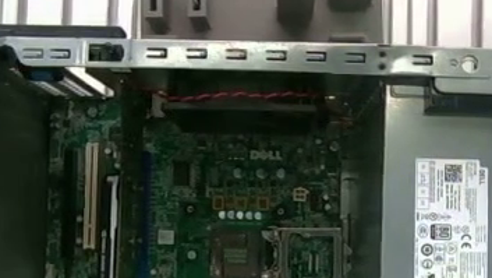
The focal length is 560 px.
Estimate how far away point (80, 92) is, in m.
0.435
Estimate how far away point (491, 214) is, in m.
0.319
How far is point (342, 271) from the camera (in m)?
0.440
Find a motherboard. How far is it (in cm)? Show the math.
Pixel: (179, 228)
Edges: (47, 243), (344, 257)
Size in the image = √((344 − 47)² + (257 − 243)²) = 297 px
Actual size ≈ 24.4 cm
Distance = focal length × actual size ÷ size in the image = 560 × 24.4 ÷ 297 = 46.0 cm
